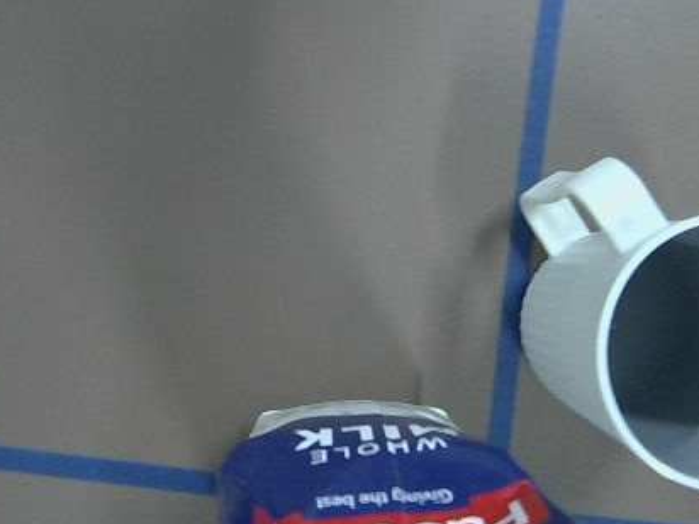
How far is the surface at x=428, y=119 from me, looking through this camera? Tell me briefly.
Close to 32 cm.

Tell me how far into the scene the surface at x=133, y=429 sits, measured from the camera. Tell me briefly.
Somewhere near 31 cm.

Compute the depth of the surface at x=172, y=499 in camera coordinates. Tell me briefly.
Looks like 31 cm.

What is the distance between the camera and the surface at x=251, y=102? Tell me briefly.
Roughly 32 cm.

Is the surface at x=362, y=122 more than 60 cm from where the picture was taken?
no

